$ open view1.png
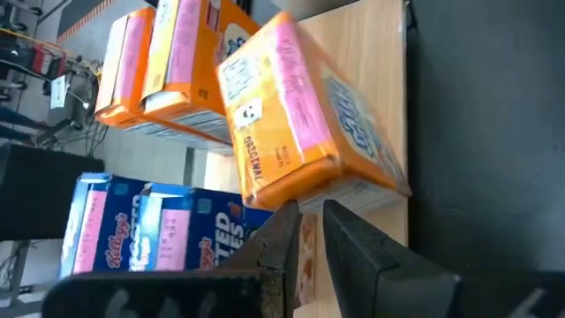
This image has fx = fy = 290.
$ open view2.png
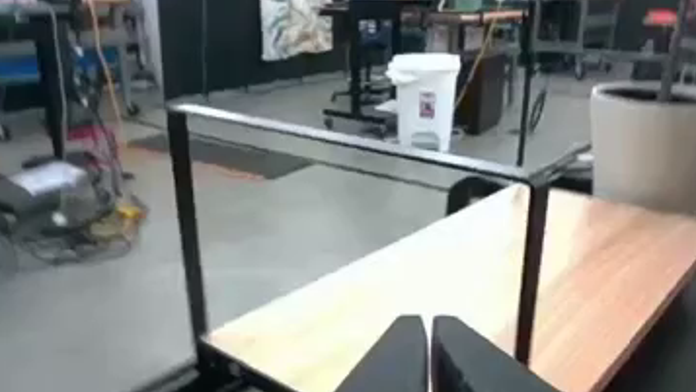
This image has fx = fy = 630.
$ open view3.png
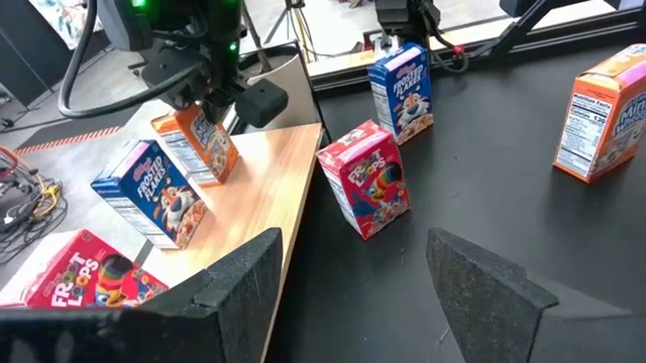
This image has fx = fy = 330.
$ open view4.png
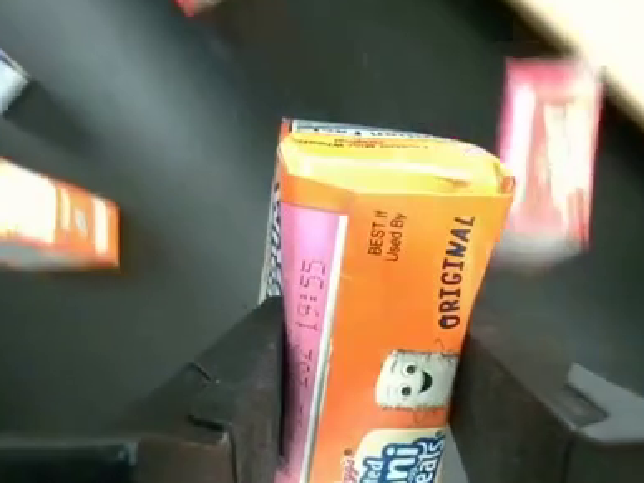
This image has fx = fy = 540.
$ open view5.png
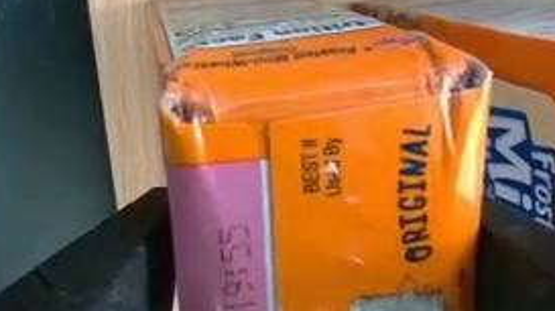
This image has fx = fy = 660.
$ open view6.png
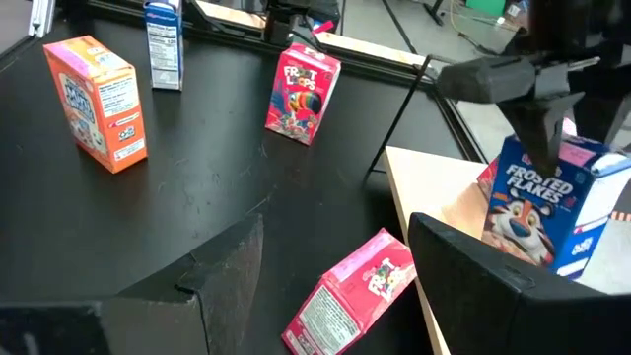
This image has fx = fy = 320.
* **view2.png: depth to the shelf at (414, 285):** 16.8 inches
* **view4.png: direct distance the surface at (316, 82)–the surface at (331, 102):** 0.8 inches
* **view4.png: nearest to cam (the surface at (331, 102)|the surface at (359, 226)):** the surface at (359, 226)
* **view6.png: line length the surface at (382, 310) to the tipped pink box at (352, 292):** 0.8 inches
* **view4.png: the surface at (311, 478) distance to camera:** 3.6 inches
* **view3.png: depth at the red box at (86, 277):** 11.2 inches
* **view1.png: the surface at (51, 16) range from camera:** 142.8 inches
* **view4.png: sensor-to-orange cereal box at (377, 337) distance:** 3.3 inches
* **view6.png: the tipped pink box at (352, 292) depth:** 7.9 inches
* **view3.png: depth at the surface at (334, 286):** 14.3 inches
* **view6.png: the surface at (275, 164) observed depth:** 17.1 inches
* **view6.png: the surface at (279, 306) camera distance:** 12.0 inches
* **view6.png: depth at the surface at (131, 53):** 20.6 inches
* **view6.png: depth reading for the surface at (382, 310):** 7.8 inches
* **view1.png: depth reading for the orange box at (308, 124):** 4.0 inches
